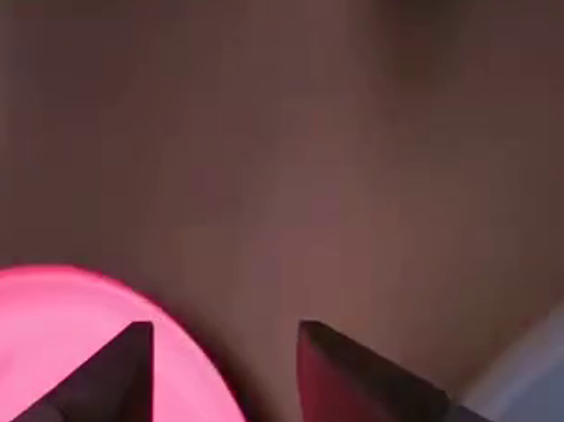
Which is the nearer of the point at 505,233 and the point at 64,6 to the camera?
the point at 505,233

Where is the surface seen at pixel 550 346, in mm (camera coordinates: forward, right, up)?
(201, 81, -42)

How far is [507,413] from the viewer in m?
0.192

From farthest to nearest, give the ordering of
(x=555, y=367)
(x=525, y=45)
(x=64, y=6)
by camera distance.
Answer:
(x=64, y=6) → (x=525, y=45) → (x=555, y=367)

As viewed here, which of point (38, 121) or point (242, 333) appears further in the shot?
point (38, 121)

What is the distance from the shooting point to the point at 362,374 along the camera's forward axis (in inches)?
3.33

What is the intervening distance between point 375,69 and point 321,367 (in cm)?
18.0

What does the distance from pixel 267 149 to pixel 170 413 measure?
11.0 cm

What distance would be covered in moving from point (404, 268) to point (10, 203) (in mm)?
179

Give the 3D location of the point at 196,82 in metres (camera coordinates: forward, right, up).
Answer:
(0.267, -0.039, 0.057)

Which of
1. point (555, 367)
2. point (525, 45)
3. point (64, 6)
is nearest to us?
point (555, 367)

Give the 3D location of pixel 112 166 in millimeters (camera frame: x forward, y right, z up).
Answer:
(264, -76, 20)

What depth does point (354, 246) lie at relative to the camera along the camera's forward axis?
0.229m

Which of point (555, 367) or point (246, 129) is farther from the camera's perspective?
point (246, 129)

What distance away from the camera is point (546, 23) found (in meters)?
0.241

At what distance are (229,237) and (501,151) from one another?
10.2cm

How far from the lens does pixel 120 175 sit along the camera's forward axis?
261 millimetres

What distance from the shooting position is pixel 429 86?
24.3 centimetres

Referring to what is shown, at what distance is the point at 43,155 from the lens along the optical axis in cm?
27.4

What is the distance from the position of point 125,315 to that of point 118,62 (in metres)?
0.127

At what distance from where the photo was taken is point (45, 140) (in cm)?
27.7

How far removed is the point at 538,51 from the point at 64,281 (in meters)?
0.196

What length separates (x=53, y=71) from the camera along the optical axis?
0.289 metres
